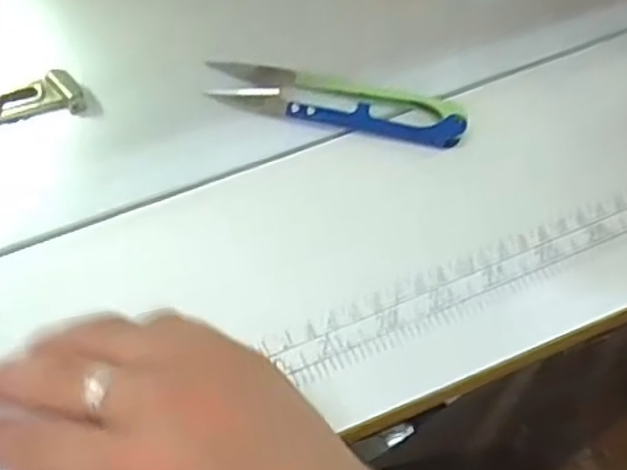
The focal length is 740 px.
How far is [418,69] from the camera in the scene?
1.214 feet

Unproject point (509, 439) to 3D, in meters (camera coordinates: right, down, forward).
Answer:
(0.151, 0.162, 0.604)

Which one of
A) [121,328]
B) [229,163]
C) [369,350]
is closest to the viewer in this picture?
[121,328]

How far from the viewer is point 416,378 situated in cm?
47.1

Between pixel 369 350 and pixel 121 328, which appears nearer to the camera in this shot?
pixel 121 328

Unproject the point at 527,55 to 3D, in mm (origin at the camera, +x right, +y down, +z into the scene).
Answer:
(105, -89, 394)

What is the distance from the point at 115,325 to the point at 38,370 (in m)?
0.03

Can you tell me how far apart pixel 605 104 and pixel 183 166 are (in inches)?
7.92

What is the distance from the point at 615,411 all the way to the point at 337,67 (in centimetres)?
30.3

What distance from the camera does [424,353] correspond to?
1.539ft

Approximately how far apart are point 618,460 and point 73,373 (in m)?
0.40

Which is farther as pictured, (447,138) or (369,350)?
(447,138)

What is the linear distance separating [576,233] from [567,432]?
259 millimetres

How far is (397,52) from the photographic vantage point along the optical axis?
0.37 m

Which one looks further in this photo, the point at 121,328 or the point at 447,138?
the point at 447,138

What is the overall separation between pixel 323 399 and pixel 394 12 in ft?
0.83

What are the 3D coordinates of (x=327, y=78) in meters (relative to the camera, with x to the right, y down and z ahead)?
(0.005, -0.073, 0.354)

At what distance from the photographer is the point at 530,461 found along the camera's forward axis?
57.4 centimetres

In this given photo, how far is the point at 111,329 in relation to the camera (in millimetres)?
231

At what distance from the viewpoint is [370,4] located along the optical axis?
37.5 cm

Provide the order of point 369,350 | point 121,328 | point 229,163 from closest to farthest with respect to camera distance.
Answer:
point 121,328
point 369,350
point 229,163

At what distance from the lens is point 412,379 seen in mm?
473

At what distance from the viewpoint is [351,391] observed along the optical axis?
0.49 metres
